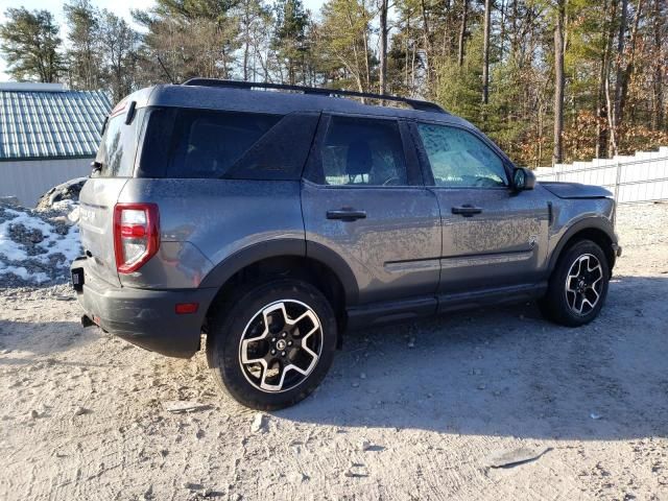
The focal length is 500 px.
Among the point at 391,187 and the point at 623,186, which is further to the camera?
the point at 623,186

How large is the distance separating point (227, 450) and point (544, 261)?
10.1 ft

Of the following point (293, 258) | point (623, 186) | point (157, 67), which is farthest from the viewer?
point (157, 67)

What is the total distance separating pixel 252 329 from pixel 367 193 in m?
1.20

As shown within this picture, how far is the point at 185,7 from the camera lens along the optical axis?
35312mm

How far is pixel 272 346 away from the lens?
3180 mm

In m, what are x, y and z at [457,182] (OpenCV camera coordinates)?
(0.98, -0.54, 3.95)

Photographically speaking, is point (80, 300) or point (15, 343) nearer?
point (80, 300)

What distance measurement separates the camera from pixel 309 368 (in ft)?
10.8

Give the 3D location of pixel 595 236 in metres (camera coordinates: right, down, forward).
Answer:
(2.54, -0.14, 4.86)

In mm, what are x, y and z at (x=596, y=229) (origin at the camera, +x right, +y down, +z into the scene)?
(2475, -202, 4715)

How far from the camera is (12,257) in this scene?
23.0 feet

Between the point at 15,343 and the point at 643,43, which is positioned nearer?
the point at 15,343

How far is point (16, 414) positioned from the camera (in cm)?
320

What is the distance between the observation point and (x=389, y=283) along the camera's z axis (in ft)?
11.7

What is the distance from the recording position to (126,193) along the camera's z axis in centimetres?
276

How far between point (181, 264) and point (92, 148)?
641 inches

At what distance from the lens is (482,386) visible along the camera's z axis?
11.7 ft

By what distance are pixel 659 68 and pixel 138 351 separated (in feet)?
80.5

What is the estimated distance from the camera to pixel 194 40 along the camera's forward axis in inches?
1287

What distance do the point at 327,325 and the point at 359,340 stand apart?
1147 millimetres

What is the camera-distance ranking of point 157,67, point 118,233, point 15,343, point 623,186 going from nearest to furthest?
point 118,233 < point 15,343 < point 623,186 < point 157,67

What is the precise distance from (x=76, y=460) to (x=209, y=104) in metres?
2.14
